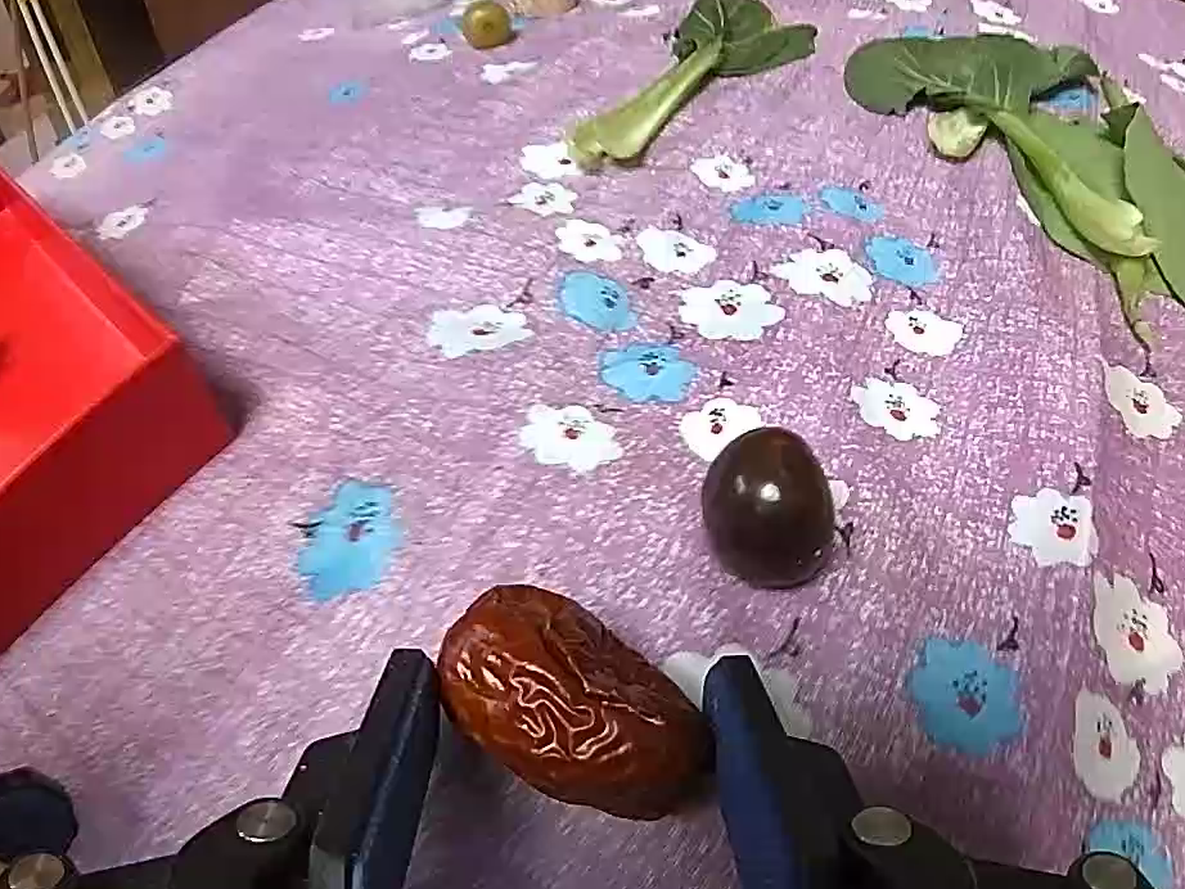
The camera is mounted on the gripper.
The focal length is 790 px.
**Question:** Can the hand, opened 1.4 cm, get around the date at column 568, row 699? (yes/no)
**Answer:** No

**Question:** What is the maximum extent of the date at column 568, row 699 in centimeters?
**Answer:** The overall length of the date at column 568, row 699 works out to 5 cm.

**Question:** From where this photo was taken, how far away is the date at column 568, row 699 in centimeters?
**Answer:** From the look of it, the date at column 568, row 699 is 11 cm from the camera.

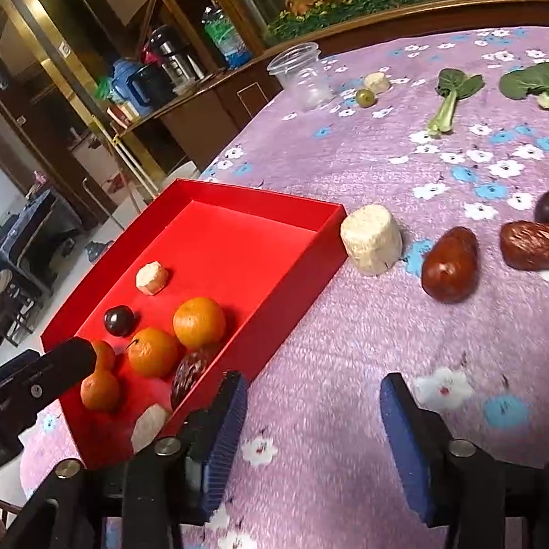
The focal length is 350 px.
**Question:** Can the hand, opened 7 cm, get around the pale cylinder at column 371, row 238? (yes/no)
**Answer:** Yes

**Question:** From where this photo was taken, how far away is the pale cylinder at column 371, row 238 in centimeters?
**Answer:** From the look of it, the pale cylinder at column 371, row 238 is 19 cm from the camera.

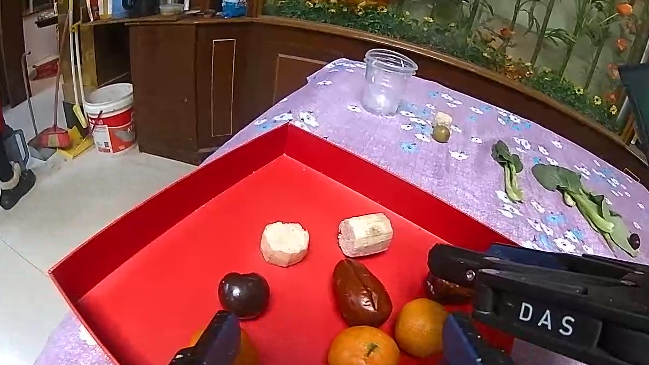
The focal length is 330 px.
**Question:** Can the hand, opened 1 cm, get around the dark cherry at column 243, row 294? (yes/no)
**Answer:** No

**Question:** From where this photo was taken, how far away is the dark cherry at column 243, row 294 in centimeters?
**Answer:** From the look of it, the dark cherry at column 243, row 294 is 17 cm from the camera.

